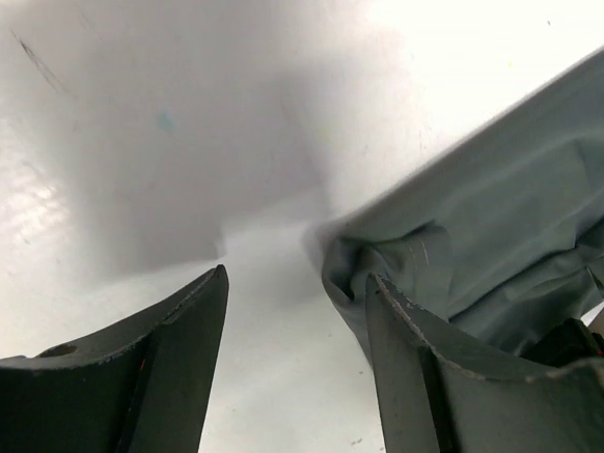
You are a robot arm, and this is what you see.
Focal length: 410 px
[INFO] the point at 93,289 camera range: 145 mm
[INFO] more distant of the point at 36,130 / the point at 143,225: The point at 143,225
[INFO] depth of the point at 352,61: 141 mm
[INFO] the point at 93,289 ↔ the point at 66,151 distance: 52 mm
[INFO] farther of the point at 161,377 and the point at 66,151: The point at 66,151
